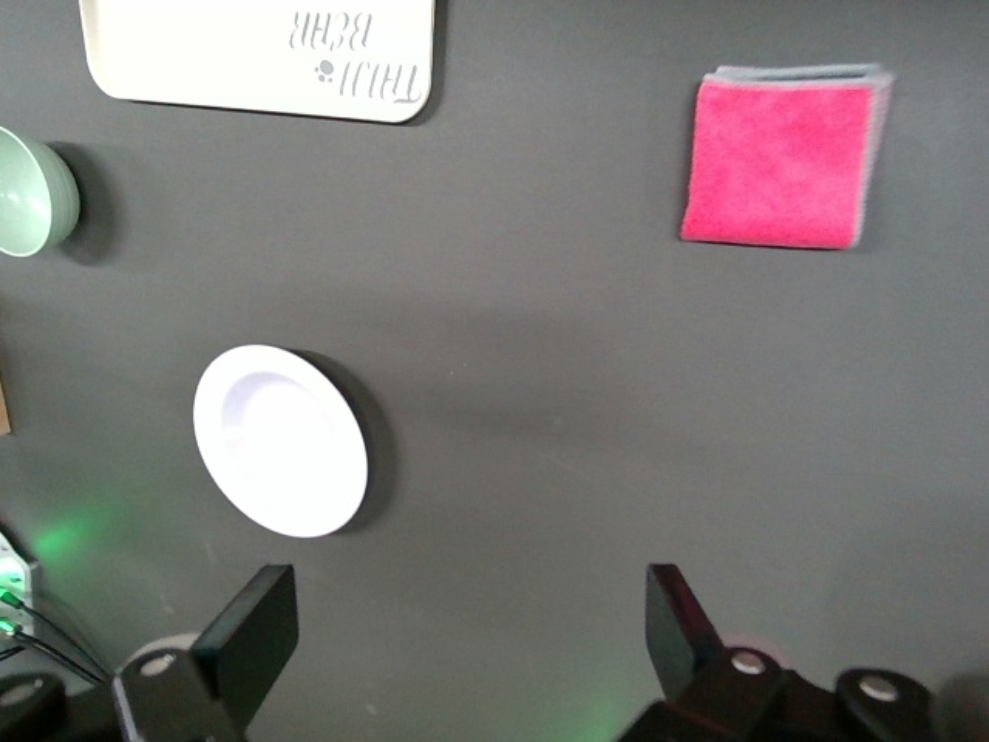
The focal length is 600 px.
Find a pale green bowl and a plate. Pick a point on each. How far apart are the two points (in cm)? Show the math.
Pale green bowl: pixel (39, 194), depth ≈ 63.8 cm
Plate: pixel (280, 439), depth ≈ 66.8 cm
Offset in the image plane ≈ 36.6 cm
Depth offset = 66.8 - 63.8 = 3.0 cm
Total distance = √(offset in the image plane² + depth offset²) = √(36.6² + 3.0²) = 36.7 cm
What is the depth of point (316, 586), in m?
0.731
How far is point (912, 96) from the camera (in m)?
0.399
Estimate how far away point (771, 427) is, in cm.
49.4
